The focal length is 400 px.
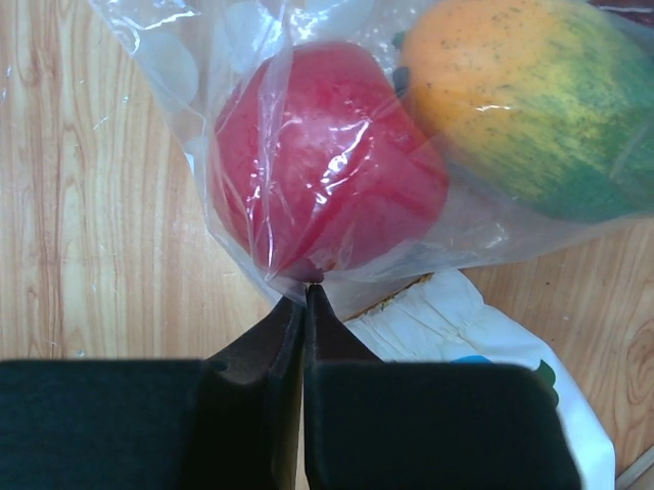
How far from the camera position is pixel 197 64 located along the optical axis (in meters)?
0.171

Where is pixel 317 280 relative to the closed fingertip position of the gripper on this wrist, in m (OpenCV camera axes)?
(0.004, -0.007, -0.021)

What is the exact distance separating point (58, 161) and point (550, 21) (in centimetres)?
20.5

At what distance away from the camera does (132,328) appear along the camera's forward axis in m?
0.200

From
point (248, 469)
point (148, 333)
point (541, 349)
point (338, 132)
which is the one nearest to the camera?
point (248, 469)

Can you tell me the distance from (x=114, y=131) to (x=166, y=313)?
0.090 metres

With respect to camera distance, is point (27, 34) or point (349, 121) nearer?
point (349, 121)

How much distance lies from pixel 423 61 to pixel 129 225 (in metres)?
0.148

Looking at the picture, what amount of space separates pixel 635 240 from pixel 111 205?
0.246 m

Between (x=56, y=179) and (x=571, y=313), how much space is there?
254 millimetres

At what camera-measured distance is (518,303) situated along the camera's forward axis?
0.190 metres

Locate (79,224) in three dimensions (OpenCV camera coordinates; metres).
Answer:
(-0.118, -0.009, 0.189)

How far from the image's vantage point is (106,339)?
0.201 m

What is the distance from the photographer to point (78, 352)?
203mm

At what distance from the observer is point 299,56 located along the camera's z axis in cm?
11.9

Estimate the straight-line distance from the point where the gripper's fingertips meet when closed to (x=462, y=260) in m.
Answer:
0.071

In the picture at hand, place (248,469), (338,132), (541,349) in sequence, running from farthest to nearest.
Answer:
(541,349) → (338,132) → (248,469)

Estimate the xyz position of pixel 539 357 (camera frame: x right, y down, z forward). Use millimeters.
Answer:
(93, 50, 171)

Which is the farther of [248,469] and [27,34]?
[27,34]

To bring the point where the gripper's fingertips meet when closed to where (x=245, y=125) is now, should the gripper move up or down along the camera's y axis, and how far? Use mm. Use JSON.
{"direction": "up", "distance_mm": 54}

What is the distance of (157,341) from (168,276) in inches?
1.40

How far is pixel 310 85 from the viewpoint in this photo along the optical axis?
0.369 feet

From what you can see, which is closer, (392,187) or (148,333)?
(392,187)

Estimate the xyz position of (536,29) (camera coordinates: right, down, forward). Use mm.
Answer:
(64, -64, 119)

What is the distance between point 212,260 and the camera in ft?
0.626

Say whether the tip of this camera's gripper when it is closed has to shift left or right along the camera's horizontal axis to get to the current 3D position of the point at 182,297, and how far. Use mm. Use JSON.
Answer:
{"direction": "left", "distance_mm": 63}

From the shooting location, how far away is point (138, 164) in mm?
183
